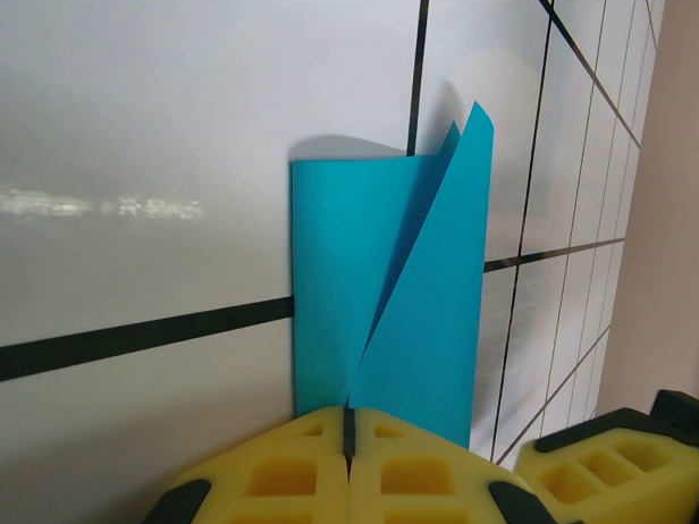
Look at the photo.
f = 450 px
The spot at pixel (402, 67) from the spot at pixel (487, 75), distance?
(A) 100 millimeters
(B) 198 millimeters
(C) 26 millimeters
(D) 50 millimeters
D
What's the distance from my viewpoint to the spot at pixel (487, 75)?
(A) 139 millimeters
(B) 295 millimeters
A
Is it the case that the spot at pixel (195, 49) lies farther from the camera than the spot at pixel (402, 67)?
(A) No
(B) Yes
A
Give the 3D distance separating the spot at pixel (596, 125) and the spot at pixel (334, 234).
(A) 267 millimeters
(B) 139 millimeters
A
